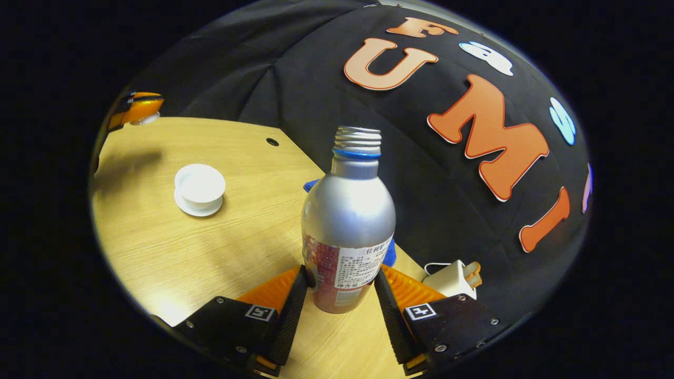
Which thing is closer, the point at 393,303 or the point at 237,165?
the point at 393,303

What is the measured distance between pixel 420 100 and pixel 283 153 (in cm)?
49.7

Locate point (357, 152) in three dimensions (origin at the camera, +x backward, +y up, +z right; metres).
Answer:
(-0.079, 0.023, 0.009)

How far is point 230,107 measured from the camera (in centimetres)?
51.9

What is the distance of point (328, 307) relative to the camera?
0.116 metres

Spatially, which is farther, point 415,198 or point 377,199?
point 415,198

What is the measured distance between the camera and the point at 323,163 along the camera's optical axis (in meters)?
0.618

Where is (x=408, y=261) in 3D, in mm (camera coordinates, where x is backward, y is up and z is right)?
(-495, -262, 237)

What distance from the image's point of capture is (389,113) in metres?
0.429

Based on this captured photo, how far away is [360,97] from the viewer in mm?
462

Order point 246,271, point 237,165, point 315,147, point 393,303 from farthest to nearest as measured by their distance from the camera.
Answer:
point 315,147
point 237,165
point 246,271
point 393,303

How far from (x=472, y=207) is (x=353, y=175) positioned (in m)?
0.468

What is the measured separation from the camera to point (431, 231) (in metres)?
0.453

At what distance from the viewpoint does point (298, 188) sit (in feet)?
1.508

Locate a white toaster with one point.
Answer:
(451,280)

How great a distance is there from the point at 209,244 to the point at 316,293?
19.7 cm

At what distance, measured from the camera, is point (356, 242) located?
3.10 inches

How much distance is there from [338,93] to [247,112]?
1.373 feet
